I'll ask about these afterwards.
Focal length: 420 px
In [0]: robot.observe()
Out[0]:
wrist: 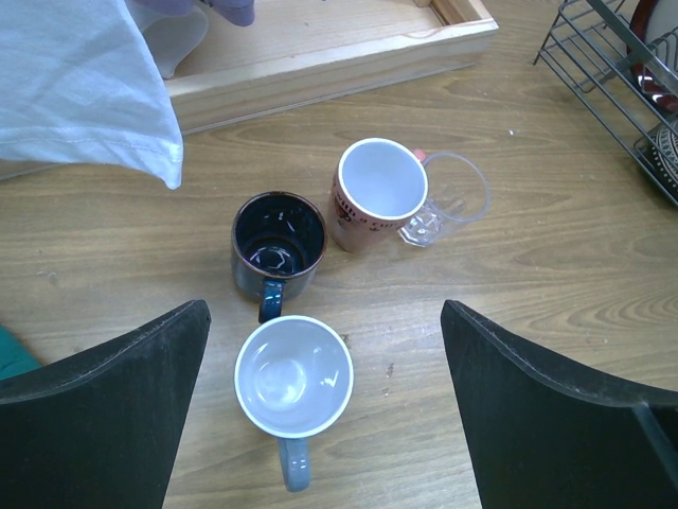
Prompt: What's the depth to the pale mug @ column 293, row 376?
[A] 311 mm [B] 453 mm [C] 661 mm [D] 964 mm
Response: [A] 311 mm

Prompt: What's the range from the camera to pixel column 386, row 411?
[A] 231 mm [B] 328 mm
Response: [B] 328 mm

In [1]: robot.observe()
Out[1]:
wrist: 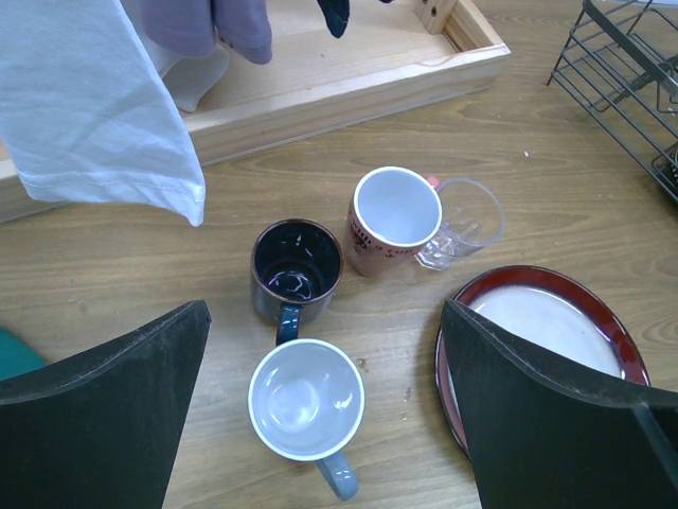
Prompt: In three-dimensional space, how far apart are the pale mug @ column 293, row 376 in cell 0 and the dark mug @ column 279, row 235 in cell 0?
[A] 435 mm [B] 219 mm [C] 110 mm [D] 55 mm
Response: [C] 110 mm

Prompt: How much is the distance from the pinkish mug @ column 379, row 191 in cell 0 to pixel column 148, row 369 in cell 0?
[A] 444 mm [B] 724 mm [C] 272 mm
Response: [C] 272 mm

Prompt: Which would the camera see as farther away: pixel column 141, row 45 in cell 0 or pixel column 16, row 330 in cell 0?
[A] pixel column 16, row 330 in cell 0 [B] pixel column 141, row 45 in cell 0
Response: [A] pixel column 16, row 330 in cell 0

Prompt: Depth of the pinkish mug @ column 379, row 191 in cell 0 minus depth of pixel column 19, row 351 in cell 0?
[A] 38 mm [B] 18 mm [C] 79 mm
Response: [C] 79 mm

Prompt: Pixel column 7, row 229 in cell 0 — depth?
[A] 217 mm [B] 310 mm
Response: [B] 310 mm

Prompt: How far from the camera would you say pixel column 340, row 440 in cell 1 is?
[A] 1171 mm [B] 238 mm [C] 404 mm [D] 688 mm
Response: [B] 238 mm

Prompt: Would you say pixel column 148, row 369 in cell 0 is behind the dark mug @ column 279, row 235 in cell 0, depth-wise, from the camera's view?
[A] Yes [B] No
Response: [B] No

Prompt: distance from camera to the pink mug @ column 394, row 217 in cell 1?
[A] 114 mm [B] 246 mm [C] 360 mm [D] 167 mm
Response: [C] 360 mm

